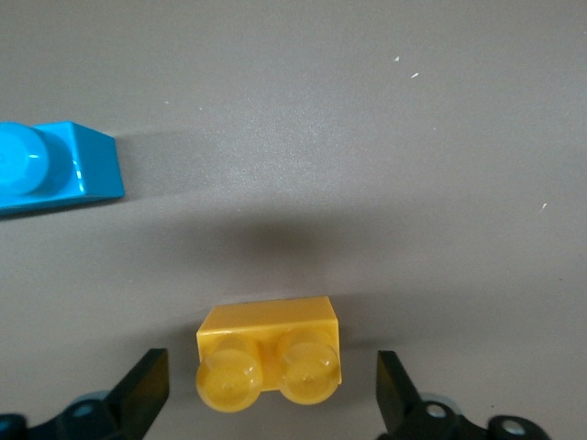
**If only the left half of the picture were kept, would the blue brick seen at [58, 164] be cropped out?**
No

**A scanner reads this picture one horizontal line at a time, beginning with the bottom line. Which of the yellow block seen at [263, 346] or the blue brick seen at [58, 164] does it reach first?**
The yellow block

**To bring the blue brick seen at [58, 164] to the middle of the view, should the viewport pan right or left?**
Left

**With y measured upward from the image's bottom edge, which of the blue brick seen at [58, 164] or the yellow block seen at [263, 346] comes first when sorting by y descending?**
The blue brick

